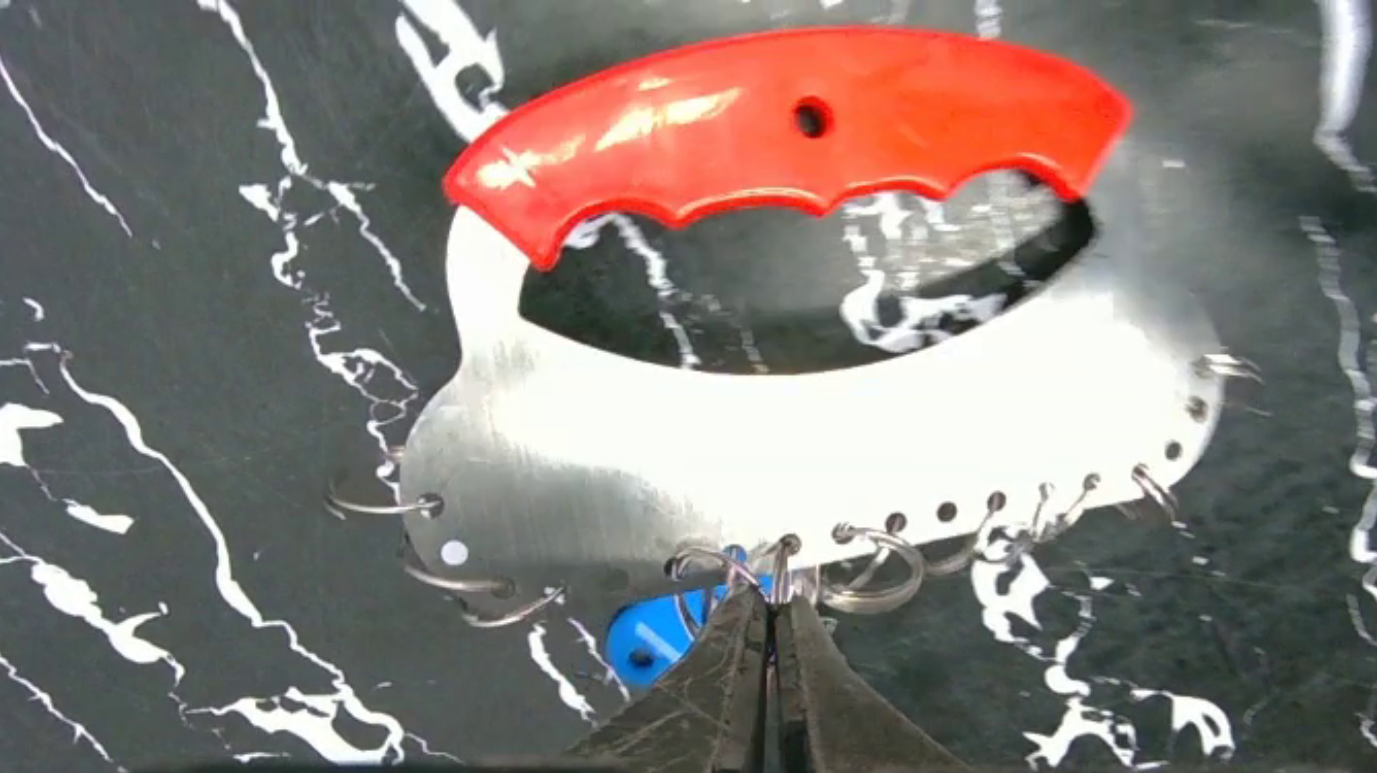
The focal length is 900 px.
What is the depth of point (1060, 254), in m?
0.175
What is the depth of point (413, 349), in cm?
16.7
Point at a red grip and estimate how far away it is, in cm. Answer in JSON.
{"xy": [809, 118], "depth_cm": 14.8}
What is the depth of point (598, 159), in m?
0.143
